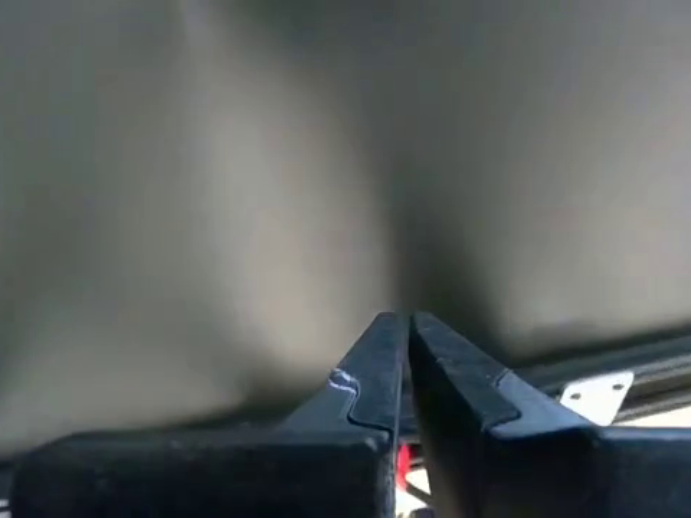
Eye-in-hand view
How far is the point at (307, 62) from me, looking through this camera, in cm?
The depth is 16.7 centimeters.
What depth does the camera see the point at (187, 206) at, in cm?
19.3 centimeters, roughly.
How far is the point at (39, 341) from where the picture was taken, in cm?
Close to 22.2 centimeters.
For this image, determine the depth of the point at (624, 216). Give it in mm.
233 millimeters or so.
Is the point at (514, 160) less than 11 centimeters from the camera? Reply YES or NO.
NO
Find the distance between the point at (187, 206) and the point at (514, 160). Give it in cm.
Approximately 14.1 centimeters.
